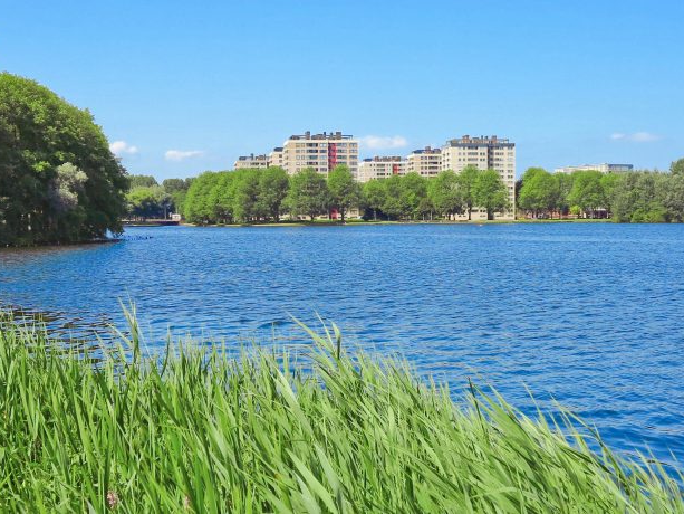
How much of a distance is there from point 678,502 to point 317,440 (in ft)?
7.51

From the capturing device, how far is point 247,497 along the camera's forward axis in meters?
3.61

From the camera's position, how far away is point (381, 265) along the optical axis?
170 feet

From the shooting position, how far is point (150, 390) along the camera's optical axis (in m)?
6.25

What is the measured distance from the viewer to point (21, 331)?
8651mm

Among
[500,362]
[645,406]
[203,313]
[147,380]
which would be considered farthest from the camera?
[203,313]

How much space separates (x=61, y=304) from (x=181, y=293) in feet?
19.6

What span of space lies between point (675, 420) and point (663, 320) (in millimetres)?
13492

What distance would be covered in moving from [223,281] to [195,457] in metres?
36.0

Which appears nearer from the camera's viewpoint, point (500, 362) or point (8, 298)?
point (500, 362)

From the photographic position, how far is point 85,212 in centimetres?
7593

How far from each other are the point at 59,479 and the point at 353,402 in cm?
222

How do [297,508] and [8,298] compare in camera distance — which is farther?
[8,298]

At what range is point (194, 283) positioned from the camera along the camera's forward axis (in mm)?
38483

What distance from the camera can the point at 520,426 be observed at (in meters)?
5.09

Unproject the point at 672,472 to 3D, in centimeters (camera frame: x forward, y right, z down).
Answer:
(1041, 460, 299)

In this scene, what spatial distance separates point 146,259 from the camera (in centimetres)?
5734

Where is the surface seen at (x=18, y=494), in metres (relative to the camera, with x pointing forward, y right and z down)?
(5.15, -2.13, 1.56)

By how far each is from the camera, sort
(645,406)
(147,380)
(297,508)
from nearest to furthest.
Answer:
(297,508) → (147,380) → (645,406)

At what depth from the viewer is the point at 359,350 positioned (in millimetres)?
6836

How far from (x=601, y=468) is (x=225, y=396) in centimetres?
302

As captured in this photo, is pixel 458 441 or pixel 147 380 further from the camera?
pixel 147 380

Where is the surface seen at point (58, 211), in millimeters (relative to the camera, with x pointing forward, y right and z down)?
(70257, -25502, -4072)
